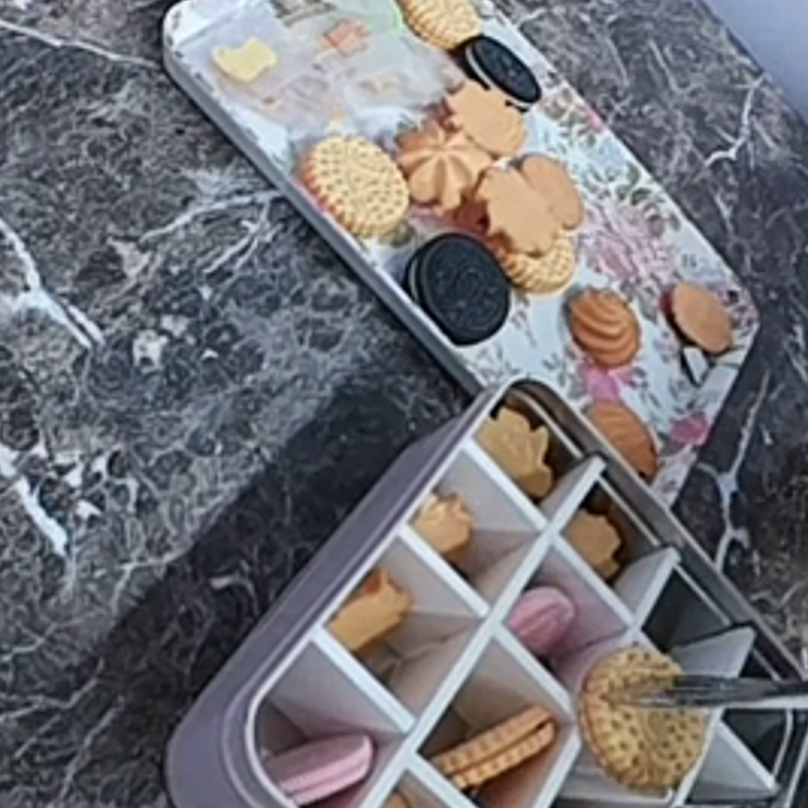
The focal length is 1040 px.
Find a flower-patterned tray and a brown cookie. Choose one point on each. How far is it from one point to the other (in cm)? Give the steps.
Flower-patterned tray: pixel (637, 240), depth ≈ 52.8 cm
Brown cookie: pixel (603, 322), depth ≈ 46.8 cm
Difference in the image plane ≈ 6.0 cm
Depth difference = 52.8 - 46.8 = 6.0 cm
Distance = √(difference in the image plane² + depth difference²) = √(6.0² + 6.0²) = 8.5 cm
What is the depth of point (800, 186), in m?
0.70
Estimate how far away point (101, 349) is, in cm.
32.1
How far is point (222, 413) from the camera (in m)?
0.34
